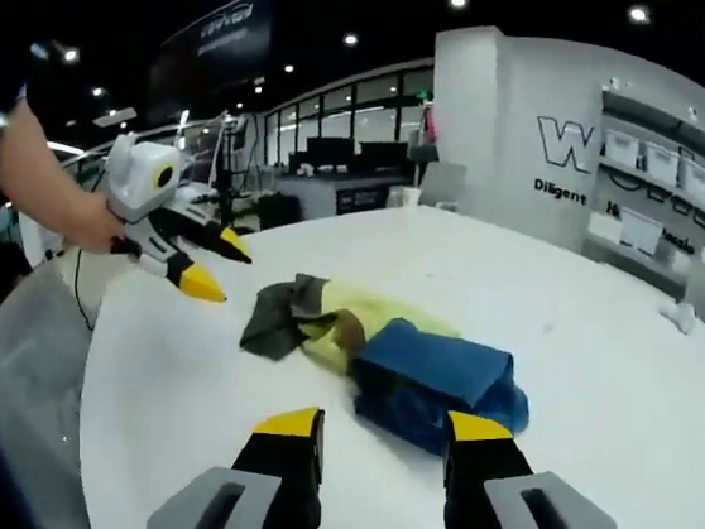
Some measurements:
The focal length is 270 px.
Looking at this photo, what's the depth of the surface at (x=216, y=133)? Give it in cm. 65.3
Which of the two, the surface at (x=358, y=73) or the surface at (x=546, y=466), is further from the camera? surface at (x=358, y=73)
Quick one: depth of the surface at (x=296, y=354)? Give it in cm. 28.5
